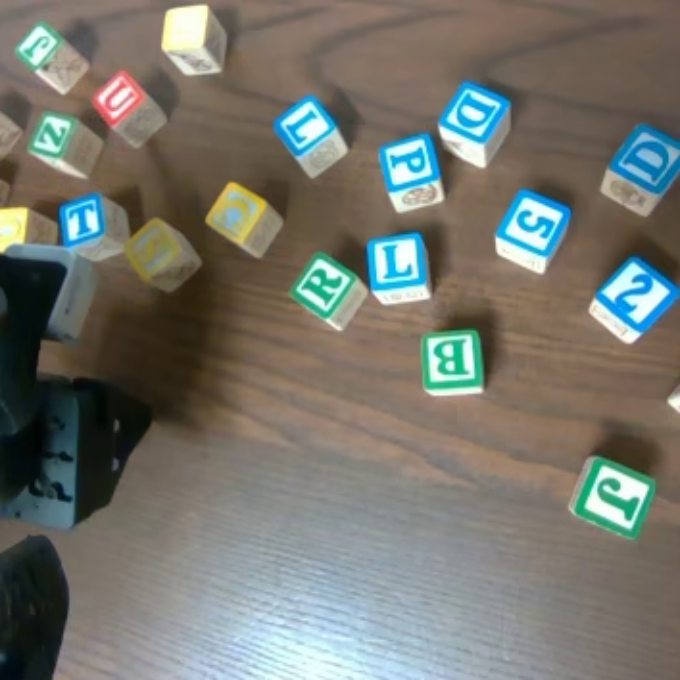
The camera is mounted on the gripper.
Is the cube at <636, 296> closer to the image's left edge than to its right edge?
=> No.
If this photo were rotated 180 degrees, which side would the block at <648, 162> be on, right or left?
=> Left.
